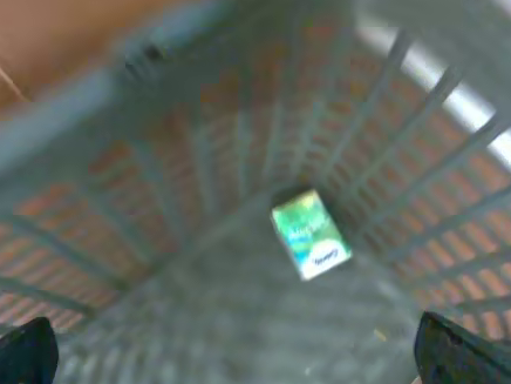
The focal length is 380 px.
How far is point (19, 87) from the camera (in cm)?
31.8
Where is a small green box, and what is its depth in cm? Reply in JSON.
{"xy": [309, 234], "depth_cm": 36.6}
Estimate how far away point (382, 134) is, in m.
0.28
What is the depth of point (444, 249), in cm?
29.6
